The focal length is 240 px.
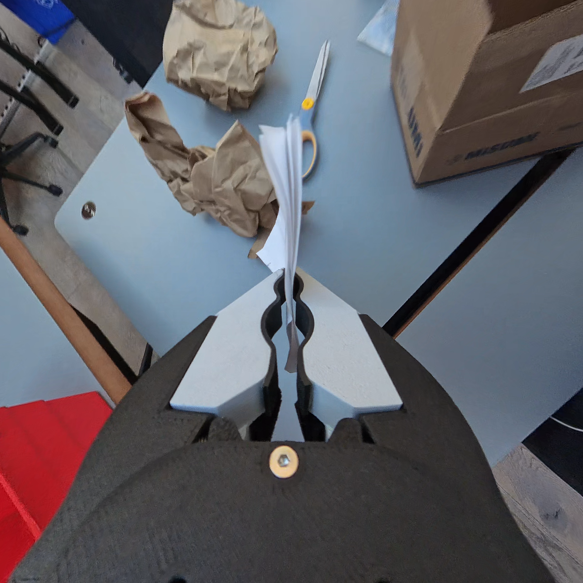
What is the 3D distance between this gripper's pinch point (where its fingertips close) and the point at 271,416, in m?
0.253

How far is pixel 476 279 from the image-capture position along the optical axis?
28.1 centimetres

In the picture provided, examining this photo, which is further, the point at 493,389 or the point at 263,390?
the point at 493,389

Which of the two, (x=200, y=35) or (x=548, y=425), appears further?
(x=200, y=35)

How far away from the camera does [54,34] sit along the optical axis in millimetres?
1703

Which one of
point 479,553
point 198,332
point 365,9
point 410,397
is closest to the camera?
point 479,553

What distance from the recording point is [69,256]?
1527 millimetres

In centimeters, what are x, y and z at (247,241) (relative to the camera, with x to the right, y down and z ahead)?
(-6.6, -7.5, 36.3)

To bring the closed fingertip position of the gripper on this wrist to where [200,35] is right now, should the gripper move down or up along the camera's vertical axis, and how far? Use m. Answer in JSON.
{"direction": "up", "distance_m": 0.308}

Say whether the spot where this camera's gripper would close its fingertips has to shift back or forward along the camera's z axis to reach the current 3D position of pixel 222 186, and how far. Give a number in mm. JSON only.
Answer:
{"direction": "forward", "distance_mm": 107}

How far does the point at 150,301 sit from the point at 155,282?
3.2 cm

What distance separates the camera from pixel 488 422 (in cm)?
26.6

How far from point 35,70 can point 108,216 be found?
214.8 centimetres

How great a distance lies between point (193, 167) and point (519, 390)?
416mm

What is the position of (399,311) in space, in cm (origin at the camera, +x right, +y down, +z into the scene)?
(13.6, 2.5, 30.8)

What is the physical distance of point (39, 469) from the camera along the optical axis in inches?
7.21

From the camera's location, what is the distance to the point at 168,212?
15.96 inches

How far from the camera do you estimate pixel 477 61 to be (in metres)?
0.154

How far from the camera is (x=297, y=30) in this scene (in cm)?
37.0

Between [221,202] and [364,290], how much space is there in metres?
0.203

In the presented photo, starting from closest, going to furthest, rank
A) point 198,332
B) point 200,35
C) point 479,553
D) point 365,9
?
point 479,553
point 198,332
point 200,35
point 365,9

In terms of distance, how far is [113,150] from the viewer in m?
0.450

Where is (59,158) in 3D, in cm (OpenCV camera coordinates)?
(-154.0, -88.4, 162.4)

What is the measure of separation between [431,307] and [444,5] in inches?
10.08

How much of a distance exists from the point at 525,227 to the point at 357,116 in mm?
247

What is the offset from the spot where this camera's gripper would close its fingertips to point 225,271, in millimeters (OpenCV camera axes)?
(-99, -16, 215)

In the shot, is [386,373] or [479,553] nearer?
[479,553]
